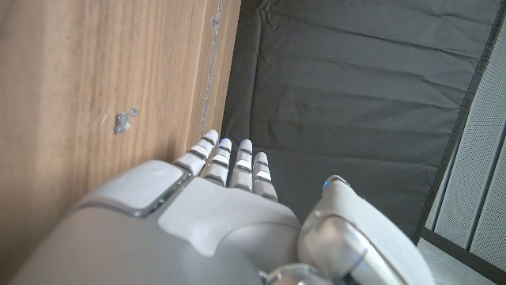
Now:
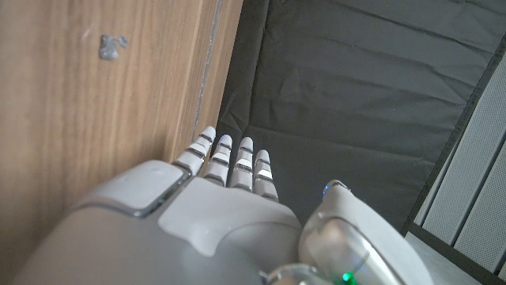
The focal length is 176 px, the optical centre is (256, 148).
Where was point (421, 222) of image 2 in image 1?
[432, 226]
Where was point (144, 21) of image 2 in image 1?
[150, 88]
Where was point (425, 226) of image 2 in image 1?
[437, 231]
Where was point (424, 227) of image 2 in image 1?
[435, 232]
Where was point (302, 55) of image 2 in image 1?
[296, 76]
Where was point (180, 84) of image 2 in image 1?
[183, 126]
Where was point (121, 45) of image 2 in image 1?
[132, 116]
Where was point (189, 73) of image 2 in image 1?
[190, 114]
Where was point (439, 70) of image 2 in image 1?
[429, 79]
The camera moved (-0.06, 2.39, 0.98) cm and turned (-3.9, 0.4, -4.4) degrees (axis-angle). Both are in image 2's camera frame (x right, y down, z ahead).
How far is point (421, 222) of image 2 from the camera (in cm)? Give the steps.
Match in image 1: (432, 226)
Lens distortion: small, but non-square pixels can throw off triangulation
Depth by eye ≈ 125.2 cm
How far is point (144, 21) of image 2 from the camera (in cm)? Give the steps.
Match in image 1: (150, 88)
Lens distortion: small, but non-square pixels can throw off triangulation
Depth by eye ≈ 12.5 cm
